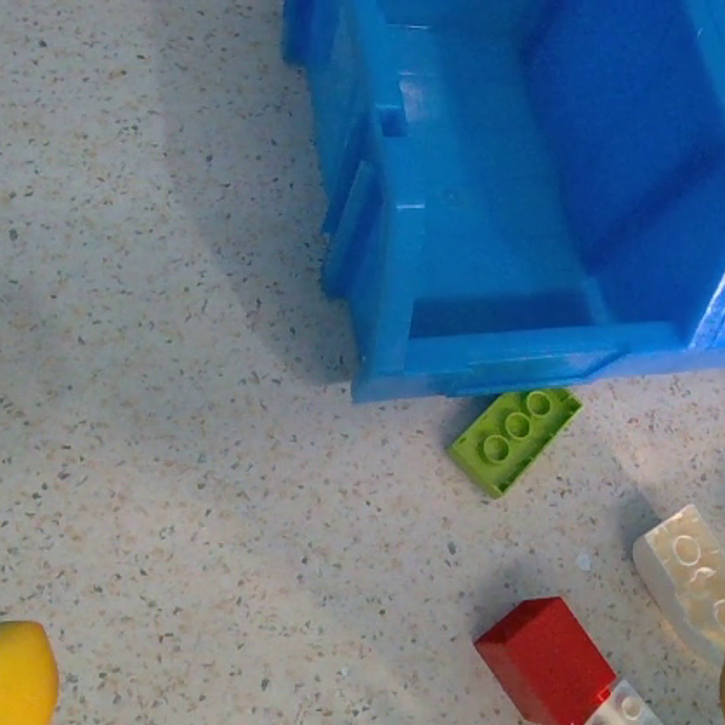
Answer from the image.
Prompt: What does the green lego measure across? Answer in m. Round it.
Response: approximately 0.03 m

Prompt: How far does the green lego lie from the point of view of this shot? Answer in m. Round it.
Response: approximately 0.31 m

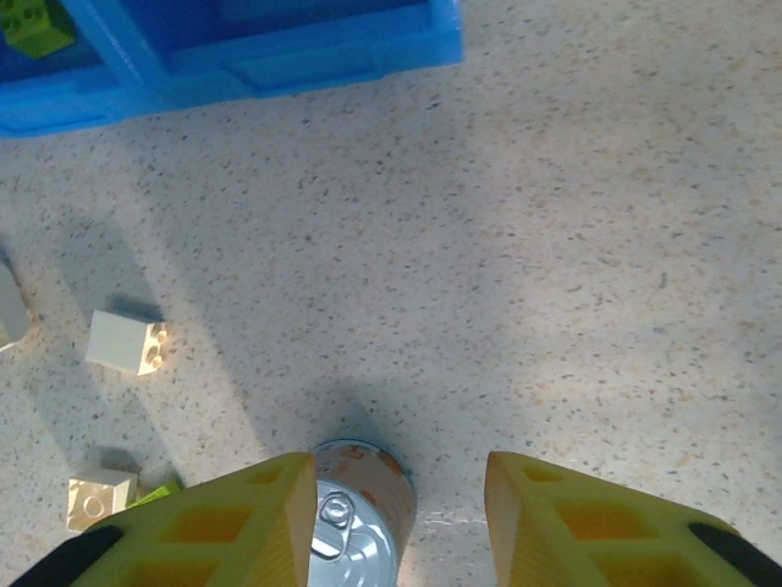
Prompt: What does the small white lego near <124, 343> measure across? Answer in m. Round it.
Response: approximately 0.04 m

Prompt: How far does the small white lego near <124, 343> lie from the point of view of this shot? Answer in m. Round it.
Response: approximately 0.28 m

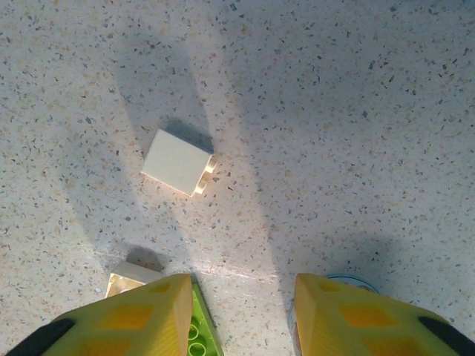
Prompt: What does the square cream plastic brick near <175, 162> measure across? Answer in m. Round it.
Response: approximately 0.04 m

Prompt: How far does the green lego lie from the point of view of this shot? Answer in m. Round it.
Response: approximately 0.21 m

